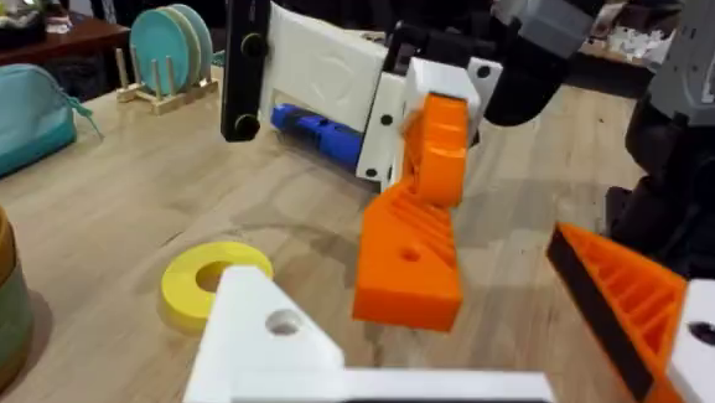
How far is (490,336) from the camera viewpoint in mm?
359

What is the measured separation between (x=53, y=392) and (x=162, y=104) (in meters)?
0.448

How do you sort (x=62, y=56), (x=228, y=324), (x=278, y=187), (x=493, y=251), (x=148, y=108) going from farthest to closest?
1. (x=62, y=56)
2. (x=148, y=108)
3. (x=278, y=187)
4. (x=493, y=251)
5. (x=228, y=324)

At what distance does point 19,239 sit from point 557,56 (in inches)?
18.87

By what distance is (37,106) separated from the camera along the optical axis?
0.510 m

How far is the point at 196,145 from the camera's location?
575 millimetres

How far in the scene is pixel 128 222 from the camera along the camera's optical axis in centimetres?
43.7

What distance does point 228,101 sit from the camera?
34.1 centimetres

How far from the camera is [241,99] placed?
342mm

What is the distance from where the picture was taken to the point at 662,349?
137 mm

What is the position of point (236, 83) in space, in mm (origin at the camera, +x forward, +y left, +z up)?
(334, 90, 87)

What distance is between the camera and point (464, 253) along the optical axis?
439mm

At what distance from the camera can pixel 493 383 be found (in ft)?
0.399

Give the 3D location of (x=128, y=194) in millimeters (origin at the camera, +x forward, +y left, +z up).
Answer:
(476, 246, 8)

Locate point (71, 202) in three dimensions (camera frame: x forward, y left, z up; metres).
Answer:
(0.455, 0.295, -0.001)

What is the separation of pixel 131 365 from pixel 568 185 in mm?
507

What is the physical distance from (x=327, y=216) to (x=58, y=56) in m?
1.124

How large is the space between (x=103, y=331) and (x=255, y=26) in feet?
0.820

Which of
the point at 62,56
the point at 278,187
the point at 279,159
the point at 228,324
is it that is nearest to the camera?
the point at 228,324

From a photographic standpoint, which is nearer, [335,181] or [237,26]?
[237,26]

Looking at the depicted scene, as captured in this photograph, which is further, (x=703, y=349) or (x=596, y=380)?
(x=596, y=380)

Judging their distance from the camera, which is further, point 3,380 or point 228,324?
point 3,380
